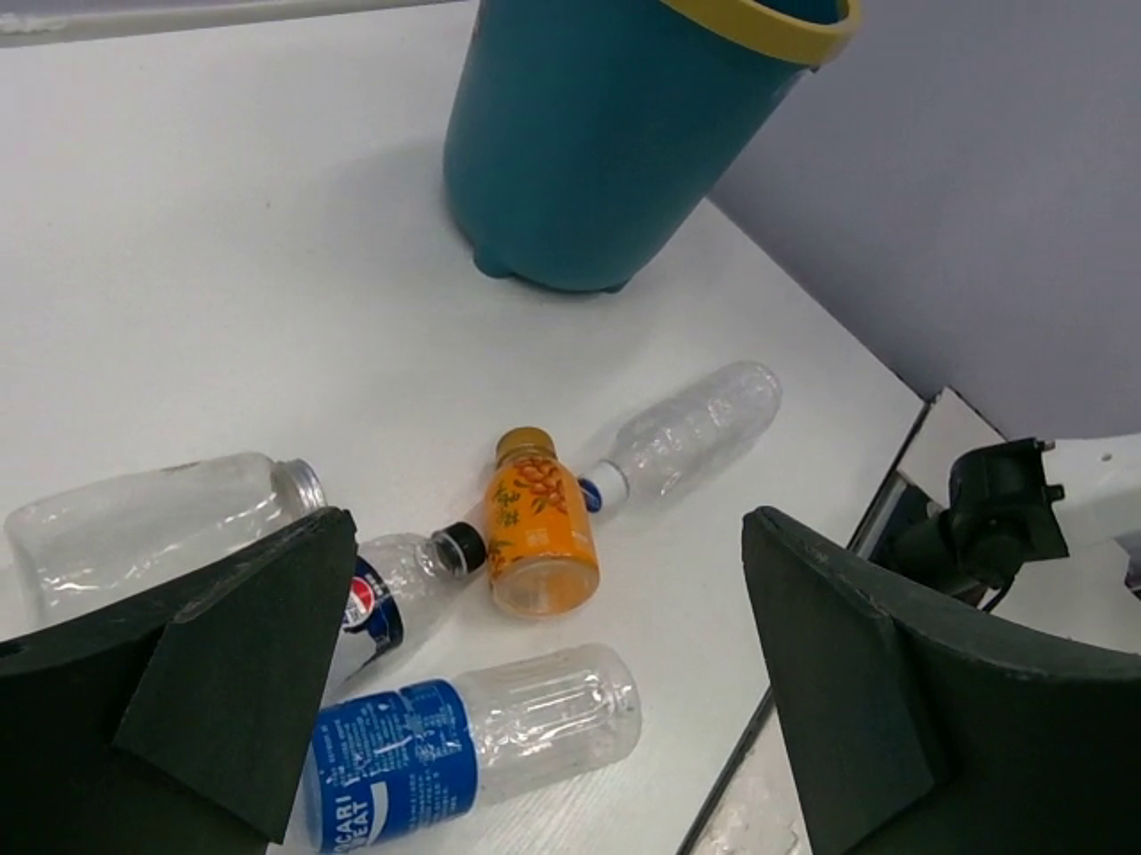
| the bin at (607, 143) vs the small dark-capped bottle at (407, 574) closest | the small dark-capped bottle |
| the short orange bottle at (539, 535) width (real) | 2.4 inches |
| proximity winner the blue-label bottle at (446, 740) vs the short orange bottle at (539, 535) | the blue-label bottle |
